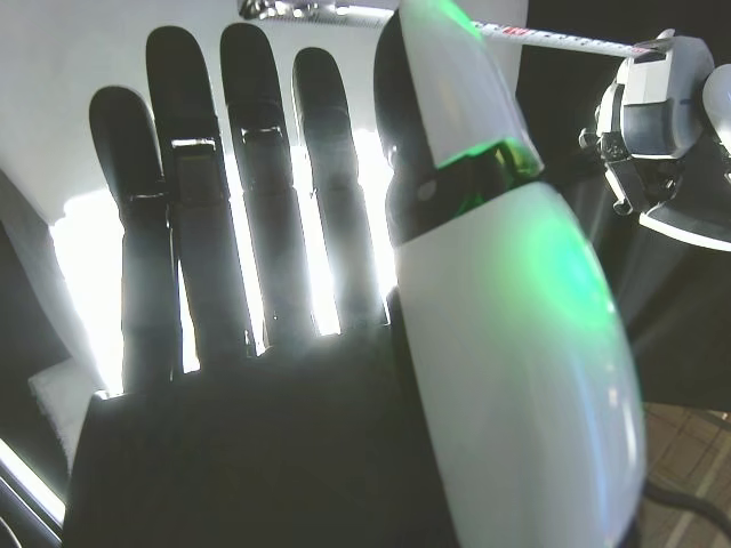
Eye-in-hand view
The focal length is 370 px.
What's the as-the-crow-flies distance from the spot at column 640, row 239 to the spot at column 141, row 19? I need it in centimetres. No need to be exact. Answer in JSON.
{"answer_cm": 83}

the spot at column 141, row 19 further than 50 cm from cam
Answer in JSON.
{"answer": false}

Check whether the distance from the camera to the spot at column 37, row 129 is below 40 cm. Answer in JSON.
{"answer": true}

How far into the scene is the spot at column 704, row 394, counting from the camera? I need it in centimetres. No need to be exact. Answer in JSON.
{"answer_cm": 76}

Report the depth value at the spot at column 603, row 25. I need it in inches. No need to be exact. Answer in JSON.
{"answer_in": 20}

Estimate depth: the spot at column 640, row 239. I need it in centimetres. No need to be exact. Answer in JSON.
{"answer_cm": 69}

